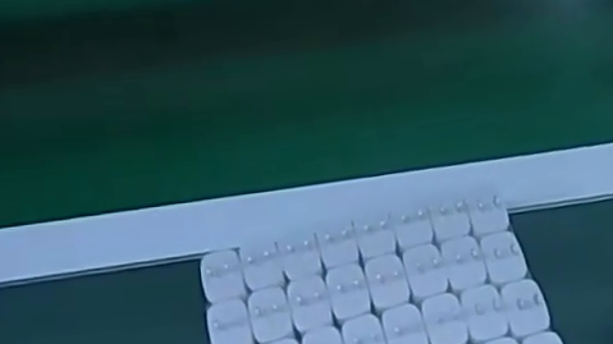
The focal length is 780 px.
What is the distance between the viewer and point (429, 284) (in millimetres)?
589

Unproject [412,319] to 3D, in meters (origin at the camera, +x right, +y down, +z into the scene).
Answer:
(0.080, 0.108, 0.579)

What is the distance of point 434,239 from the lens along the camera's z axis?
0.603 metres

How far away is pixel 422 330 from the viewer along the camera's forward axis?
1.882ft

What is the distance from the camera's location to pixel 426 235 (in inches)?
23.84

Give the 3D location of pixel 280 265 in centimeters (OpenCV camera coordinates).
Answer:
(-1.8, 7.1, 60.7)

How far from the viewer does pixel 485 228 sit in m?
0.600

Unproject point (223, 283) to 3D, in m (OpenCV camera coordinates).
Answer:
(-0.061, 0.083, 0.606)

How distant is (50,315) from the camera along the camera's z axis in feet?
2.592

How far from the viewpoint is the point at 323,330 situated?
1.914 ft

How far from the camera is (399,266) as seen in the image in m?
0.596

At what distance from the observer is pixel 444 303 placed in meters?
0.582
